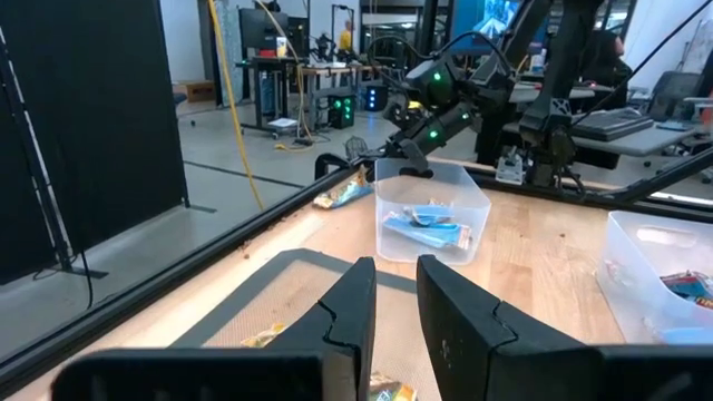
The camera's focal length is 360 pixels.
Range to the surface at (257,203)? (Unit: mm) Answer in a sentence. From the lens, the surface at (257,203) is about 2660mm away.
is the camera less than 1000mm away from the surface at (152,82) No
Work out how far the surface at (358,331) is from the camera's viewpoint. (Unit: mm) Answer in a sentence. The surface at (358,331) is at a depth of 63mm.
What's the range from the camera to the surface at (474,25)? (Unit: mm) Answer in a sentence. The surface at (474,25) sits 1076mm from the camera.
